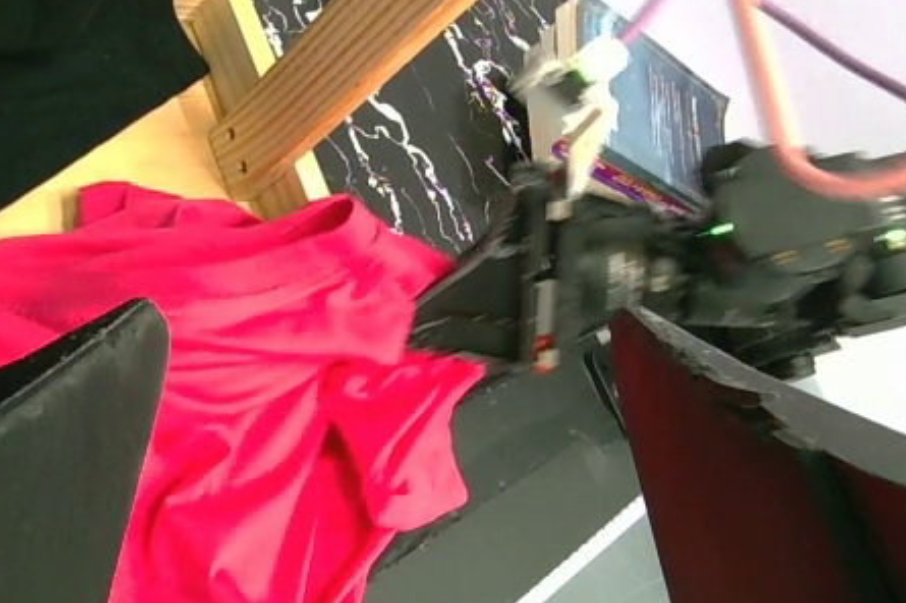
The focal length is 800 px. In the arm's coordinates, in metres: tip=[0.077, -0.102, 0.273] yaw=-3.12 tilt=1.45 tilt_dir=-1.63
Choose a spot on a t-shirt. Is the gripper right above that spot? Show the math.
T-shirt: at (239, 365)
Going straight down, the gripper lands at: (23, 520)
Gap right in the image ~ 0.057 m
Gap up in the image ~ 0.062 m
Image right, in the arm's axes = (cos(yaw), sin(yaw)) = (cos(-3.12), sin(-3.12)) = (-1.000, -0.022)
Image up, in the arm's axes = (-sin(yaw), cos(yaw)) = (0.022, -1.000)
Move = gap right * image right + gap up * image up = 0.057 * (-1.000, -0.022) + 0.062 * (0.022, -1.000) = (-0.056, -0.063) m
Goal = tip + move = (0.077, -0.102) + (-0.056, -0.063) = (0.021, -0.165) m
Distance to move = sqrt((-0.056)**2 + (-0.063)**2) = 0.084 m
Lined up (within 0.02 m)? 0.084 >= 0.02, so no
